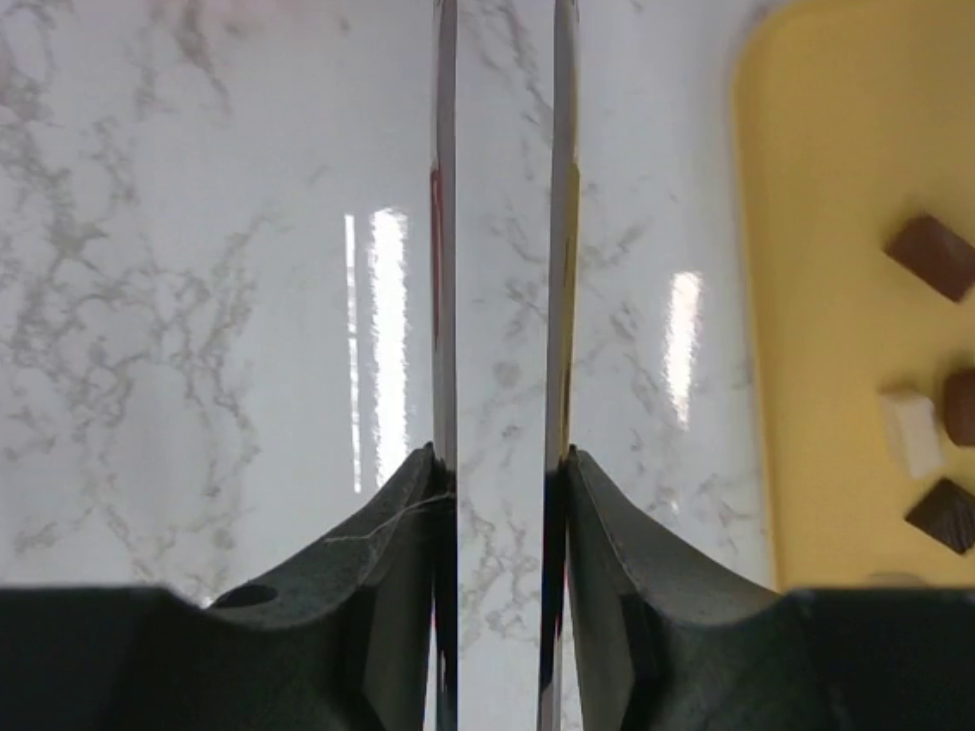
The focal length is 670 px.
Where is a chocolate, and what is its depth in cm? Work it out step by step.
Pixel: (927, 248)
Endpoints: (903, 230), (974, 284)
Span in pixels = √((974 − 903)² + (284 − 230)²) = 89 px
Physical span ≈ 3.5 cm
Depth = focal length × physical span / span in pixels = 670 × 3.5 / 89 = 26.3 cm
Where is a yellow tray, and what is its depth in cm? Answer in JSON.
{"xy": [896, 98], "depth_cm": 27.0}
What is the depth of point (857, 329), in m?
0.30
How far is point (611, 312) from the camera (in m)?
0.31
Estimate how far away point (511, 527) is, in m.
0.35
